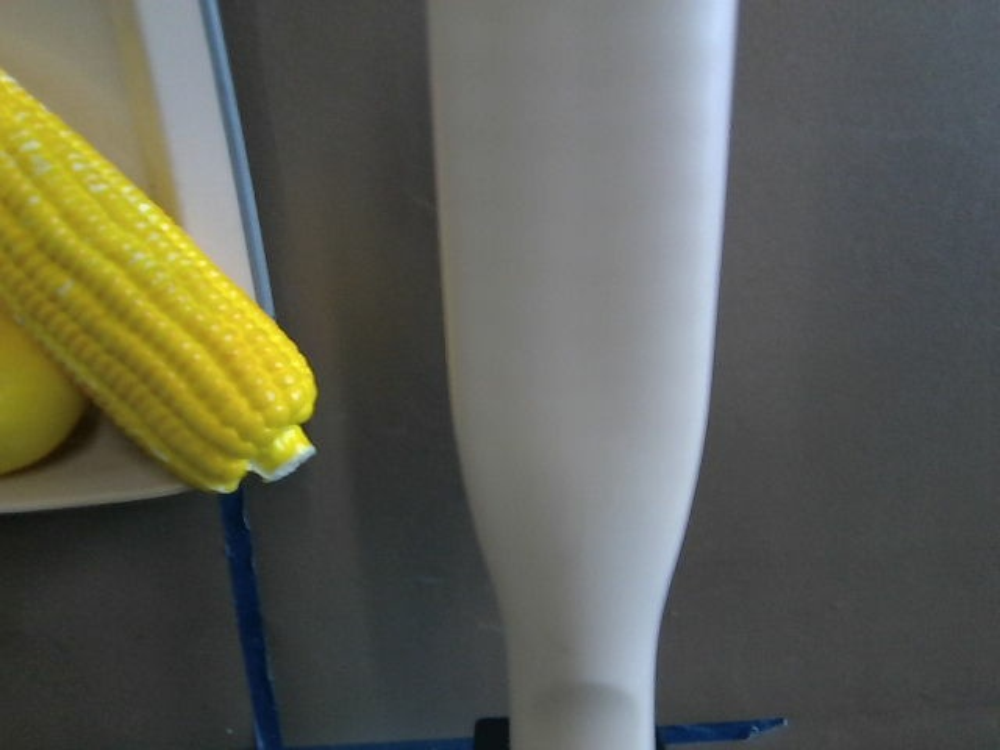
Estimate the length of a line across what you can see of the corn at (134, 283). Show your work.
Actual size ≈ 4.9 cm
Edge pixels: (58, 360), (185, 233)
Size in the image = √((185 − 58)² + (360 − 233)²) = 180 px
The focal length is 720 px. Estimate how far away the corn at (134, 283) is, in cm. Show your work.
Distance from the camera = focal length × actual size / size in the image = 720 × 4.9 / 180 = 19.6 cm
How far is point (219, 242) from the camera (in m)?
0.237
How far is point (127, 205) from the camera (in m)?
0.198
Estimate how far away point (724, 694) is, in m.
0.301
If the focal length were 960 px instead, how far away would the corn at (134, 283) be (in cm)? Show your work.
Distance from the camera = focal length × actual size / size in the image = 960 × 4.9 / 180 = 26.1 cm
